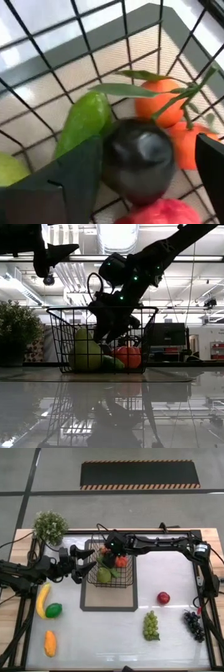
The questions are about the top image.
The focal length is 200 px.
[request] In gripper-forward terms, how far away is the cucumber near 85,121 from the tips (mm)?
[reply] 43 millimetres ahead.
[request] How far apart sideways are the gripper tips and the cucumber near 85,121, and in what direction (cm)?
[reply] Probably 5 centimetres left.
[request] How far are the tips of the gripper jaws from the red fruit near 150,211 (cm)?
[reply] Around 4 centimetres to the red fruit near 150,211.
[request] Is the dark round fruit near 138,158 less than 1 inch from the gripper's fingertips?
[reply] yes
